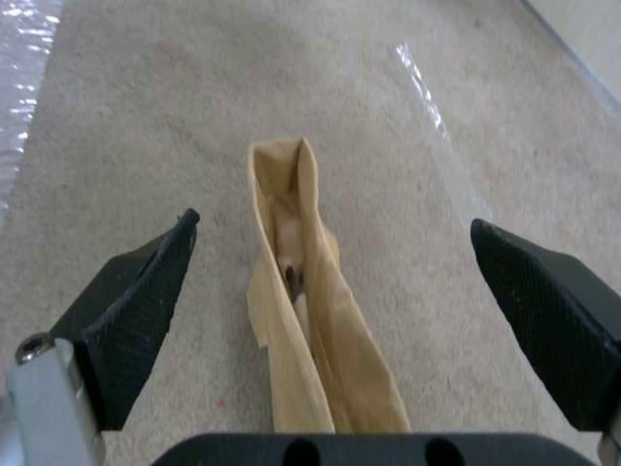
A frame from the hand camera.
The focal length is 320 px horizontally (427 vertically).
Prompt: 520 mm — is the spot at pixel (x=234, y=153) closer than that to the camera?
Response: Yes

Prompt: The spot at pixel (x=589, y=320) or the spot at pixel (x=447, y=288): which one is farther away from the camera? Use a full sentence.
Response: Comparing the spot at pixel (x=589, y=320) with the spot at pixel (x=447, y=288), the object at greater depth is the spot at pixel (x=447, y=288).

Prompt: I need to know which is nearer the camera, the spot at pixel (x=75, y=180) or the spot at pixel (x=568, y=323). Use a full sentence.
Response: Looking at the spot at pixel (x=75, y=180) and the spot at pixel (x=568, y=323), the camera sits closer to the spot at pixel (x=568, y=323).

